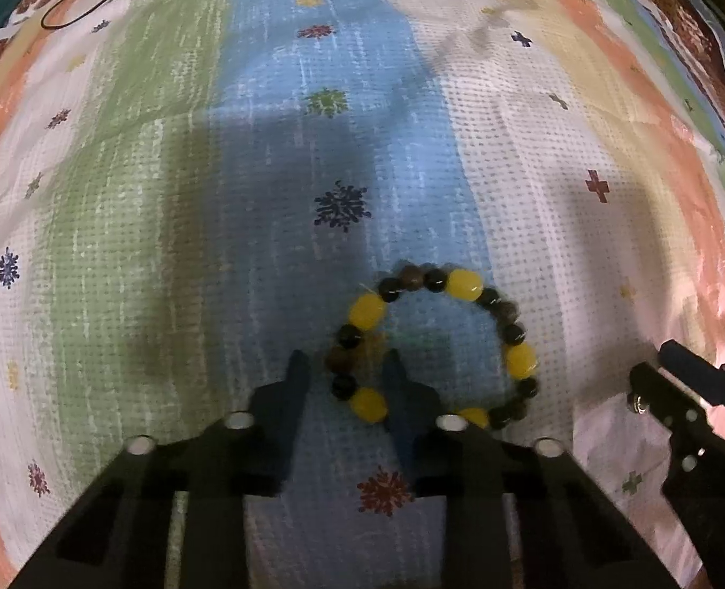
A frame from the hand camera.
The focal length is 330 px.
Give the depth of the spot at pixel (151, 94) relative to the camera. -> It's roughly 5.2 in from the lens.
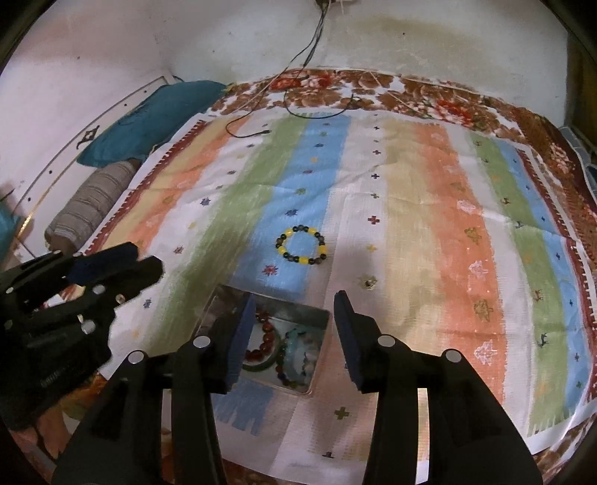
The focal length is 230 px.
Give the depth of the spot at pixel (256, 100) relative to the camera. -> It's roughly 30.5 in from the lens.
